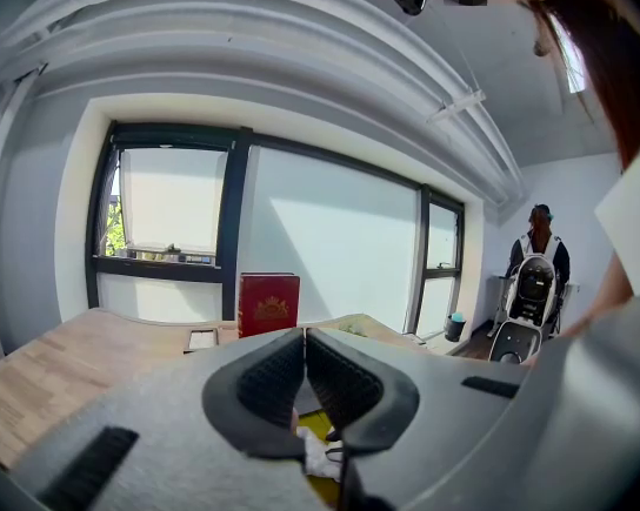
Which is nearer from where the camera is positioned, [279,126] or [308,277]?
[279,126]

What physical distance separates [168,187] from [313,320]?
1.387 meters

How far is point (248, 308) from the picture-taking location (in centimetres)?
46.2

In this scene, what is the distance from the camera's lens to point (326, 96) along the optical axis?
795 millimetres

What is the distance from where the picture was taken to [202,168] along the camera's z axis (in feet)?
3.103

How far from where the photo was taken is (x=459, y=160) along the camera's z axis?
52.84 inches

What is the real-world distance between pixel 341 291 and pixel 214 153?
4.452ft

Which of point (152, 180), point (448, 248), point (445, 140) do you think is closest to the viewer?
point (152, 180)

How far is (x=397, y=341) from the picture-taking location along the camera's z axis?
2.011 ft

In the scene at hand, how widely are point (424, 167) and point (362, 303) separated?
120.2 cm

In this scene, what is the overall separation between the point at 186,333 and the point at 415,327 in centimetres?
195.0

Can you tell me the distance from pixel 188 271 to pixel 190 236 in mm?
289

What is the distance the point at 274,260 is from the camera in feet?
3.677

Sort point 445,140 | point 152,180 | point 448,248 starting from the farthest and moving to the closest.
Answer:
1. point 448,248
2. point 445,140
3. point 152,180

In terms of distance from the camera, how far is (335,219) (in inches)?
49.68

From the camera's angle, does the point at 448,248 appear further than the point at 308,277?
Yes

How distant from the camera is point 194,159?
90.9 centimetres

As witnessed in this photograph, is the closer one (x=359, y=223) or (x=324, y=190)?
(x=324, y=190)

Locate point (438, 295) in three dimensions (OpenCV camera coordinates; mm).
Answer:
(1360, 473, 1864)

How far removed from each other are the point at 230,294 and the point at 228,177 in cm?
68.3

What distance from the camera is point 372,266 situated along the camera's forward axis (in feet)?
4.754

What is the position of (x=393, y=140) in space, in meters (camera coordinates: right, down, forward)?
(0.509, -0.761, 1.017)

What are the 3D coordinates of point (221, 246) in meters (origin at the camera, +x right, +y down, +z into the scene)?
(-0.552, -0.047, 0.909)
